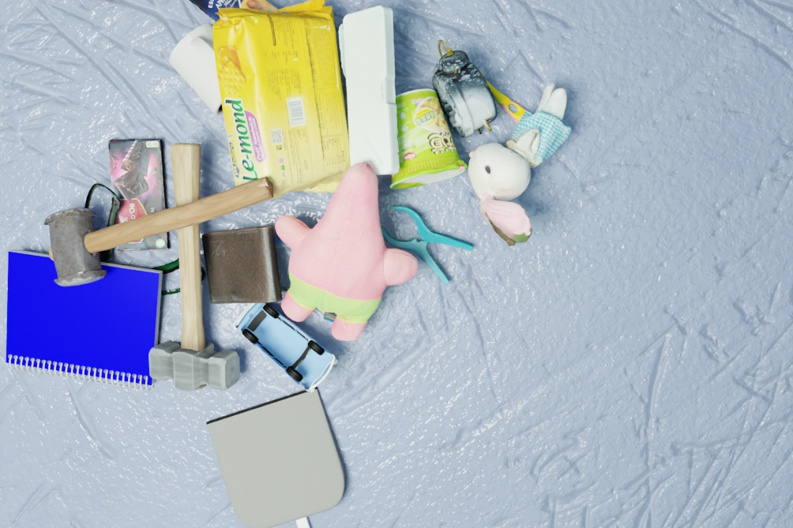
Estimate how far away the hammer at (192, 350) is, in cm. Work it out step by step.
Edges: (195, 144), (193, 390)
Physical size parallel to the image plane ≈ 32.0 cm
Size in the image = sqrt((195 - 193)^2 + (390 - 144)^2) = 246 px
Focal length ≈ 720 px
Depth = focal length * physical size / size in the image = 720 * 32.0 / 246 = 93.7 cm
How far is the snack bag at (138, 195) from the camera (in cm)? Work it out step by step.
Edges: (134, 139), (142, 250)
Physical size parallel to the image plane ≈ 15.1 cm
Size in the image = sqrt((142 - 134)^2 + (250 - 139)^2) = 111 px
Depth = focal length * physical size / size in the image = 720 * 15.1 / 111 = 97.9 cm
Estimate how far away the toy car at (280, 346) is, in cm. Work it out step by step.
Edges: (245, 311), (325, 378)
Physical size parallel to the image plane ≈ 13.6 cm
Size in the image = sqrt((325 - 245)^2 + (378 - 311)^2) = 104 px
Depth = focal length * physical size / size in the image = 720 * 13.6 / 104 = 94.2 cm
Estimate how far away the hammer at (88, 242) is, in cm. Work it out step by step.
Edges: (50, 232), (272, 196)
Physical size parallel to the image plane ≈ 27.7 cm
Size in the image = sqrt((272 - 50)^2 + (232 - 196)^2) = 225 px
Depth = focal length * physical size / size in the image = 720 * 27.7 / 225 = 88.6 cm
